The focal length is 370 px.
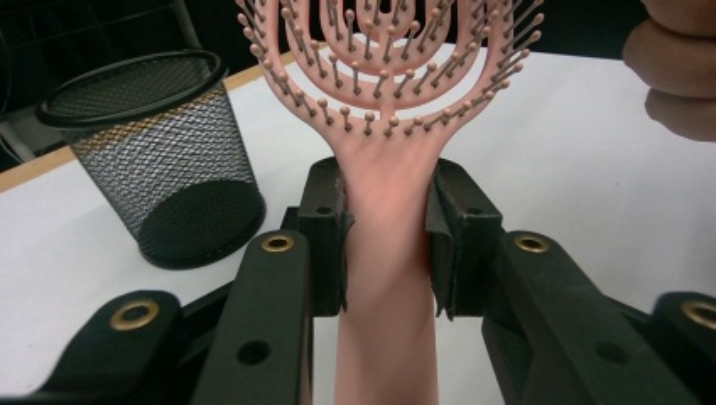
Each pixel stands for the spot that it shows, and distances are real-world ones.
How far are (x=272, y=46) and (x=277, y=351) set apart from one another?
0.075 metres

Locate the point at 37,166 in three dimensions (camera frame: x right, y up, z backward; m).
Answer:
(-0.329, 0.037, -0.373)

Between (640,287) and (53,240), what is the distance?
0.357m

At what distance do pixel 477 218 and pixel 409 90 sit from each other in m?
0.037

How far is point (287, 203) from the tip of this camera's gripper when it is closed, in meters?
0.156

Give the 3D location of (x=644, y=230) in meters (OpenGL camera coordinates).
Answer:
(0.161, -0.016, -0.204)

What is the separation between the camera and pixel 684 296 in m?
0.064

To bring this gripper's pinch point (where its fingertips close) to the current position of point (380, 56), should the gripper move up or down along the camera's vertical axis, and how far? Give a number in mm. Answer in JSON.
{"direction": "up", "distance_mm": 32}

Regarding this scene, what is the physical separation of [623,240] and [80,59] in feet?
6.175

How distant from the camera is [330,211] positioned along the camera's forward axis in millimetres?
81

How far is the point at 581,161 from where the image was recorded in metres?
0.258

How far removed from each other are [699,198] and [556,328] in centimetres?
24.2

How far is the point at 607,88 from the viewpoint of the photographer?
33.7 centimetres

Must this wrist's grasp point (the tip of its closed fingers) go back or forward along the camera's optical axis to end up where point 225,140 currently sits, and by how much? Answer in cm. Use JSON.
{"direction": "forward", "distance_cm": 9.4}

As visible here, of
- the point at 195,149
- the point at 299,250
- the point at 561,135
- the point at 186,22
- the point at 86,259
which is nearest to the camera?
the point at 299,250

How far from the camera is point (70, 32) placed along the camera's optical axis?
4.645ft

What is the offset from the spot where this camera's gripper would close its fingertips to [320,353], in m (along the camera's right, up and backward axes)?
(-0.022, -0.074, -0.060)

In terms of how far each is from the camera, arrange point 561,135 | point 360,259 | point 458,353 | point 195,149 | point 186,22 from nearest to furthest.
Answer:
point 360,259 → point 458,353 → point 195,149 → point 561,135 → point 186,22

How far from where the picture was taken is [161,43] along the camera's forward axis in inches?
61.84

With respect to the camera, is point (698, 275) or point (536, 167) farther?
point (536, 167)

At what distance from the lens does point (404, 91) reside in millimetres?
92

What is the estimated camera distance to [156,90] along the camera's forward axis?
19.5 cm

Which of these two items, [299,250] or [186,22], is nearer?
[299,250]

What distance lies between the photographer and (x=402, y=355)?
0.296 ft

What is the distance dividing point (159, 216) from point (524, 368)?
19.4 cm

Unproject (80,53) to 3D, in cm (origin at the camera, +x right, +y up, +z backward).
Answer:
(-111.3, 59.9, -145.5)
